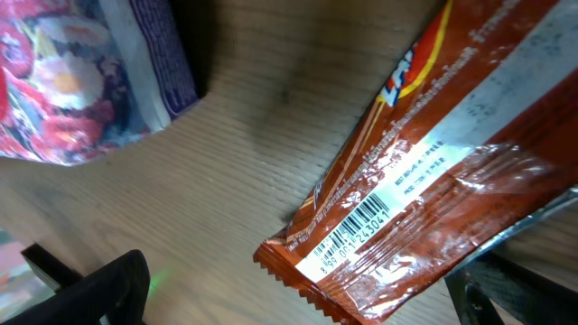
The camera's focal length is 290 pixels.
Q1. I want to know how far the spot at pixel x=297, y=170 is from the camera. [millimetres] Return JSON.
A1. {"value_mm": 113}

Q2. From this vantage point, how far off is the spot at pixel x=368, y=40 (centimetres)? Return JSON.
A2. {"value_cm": 7.8}

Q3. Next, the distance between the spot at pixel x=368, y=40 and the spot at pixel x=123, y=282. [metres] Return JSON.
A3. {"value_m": 0.095}

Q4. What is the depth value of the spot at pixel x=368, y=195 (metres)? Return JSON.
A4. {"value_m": 0.090}

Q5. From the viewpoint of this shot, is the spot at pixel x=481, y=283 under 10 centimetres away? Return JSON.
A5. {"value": true}

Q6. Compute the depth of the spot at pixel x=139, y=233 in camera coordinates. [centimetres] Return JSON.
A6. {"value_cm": 22.1}

